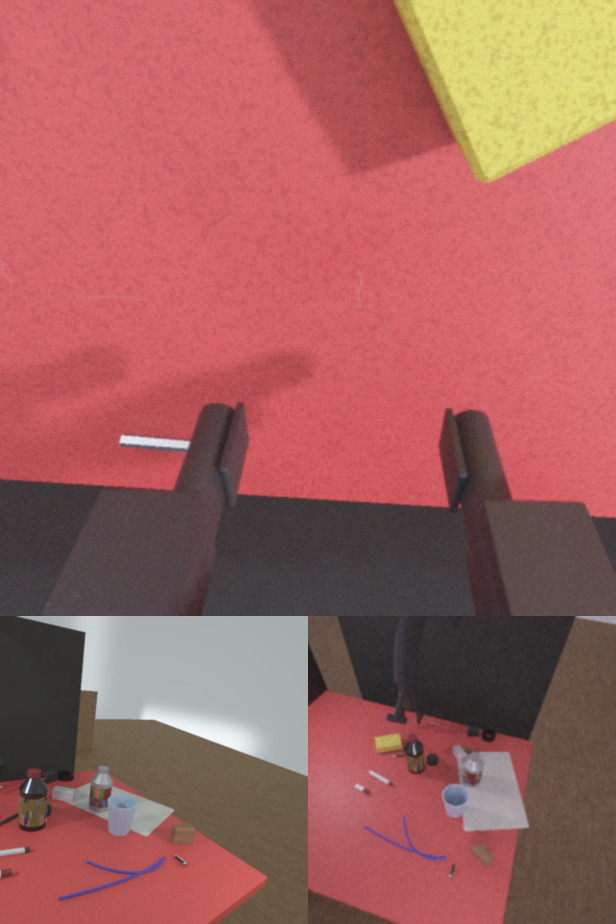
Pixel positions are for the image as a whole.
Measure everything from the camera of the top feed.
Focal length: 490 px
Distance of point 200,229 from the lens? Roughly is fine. Estimated at 15 centimetres.
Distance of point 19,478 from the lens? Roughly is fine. Estimated at 24 centimetres.
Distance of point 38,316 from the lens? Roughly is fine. Estimated at 18 centimetres.
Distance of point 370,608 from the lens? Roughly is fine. Estimated at 42 centimetres.
